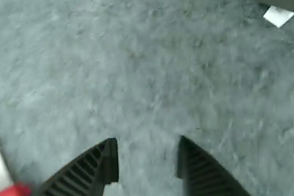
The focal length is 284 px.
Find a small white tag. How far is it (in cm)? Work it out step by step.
Pixel: (278, 15)
Endpoints: (269, 8), (287, 21)
Size in pixels = sqrt((287 - 269)^2 + (21 - 8)^2) = 22 px
True size ≈ 1.7 cm
Depth = focal length * true size / size in pixels = 284 * 1.7 / 22 = 21.9 cm
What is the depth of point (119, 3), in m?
0.239
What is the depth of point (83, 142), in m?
0.240
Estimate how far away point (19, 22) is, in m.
0.250
